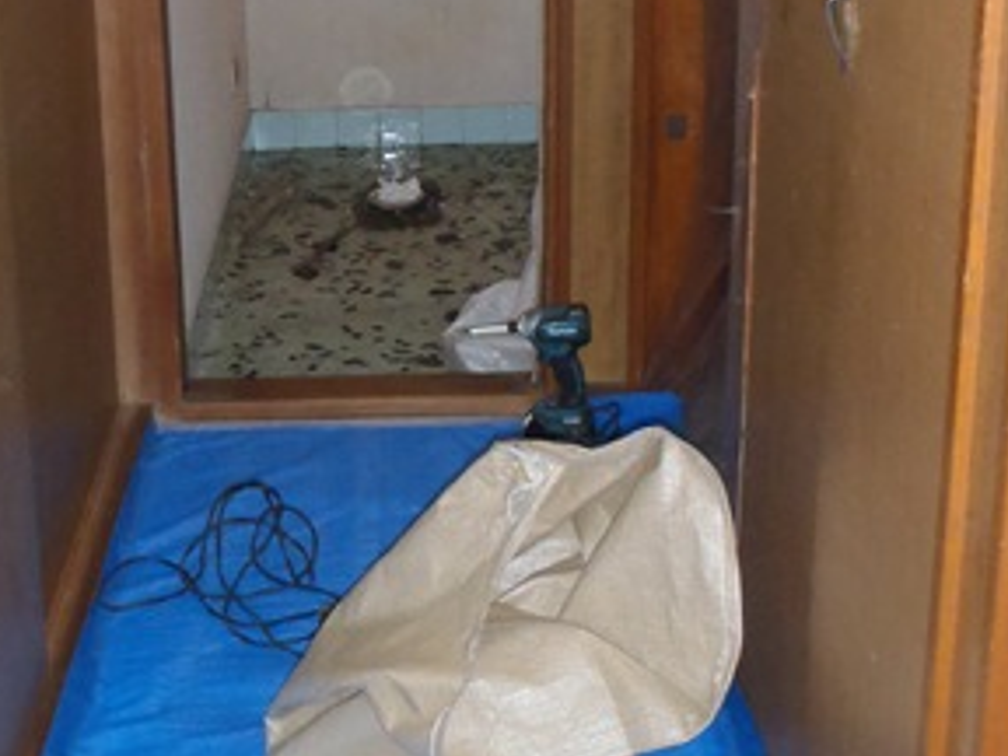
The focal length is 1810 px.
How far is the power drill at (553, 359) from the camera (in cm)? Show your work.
Edge pixels: (542, 306), (541, 441)
Actual size ≈ 22.3 cm
Size in the image = sqrt((542 - 541)^2 + (441 - 306)^2) = 135 px
Distance from the camera = focal length * actual size / size in the image = 1810 * 22.3 / 135 = 299.0 cm
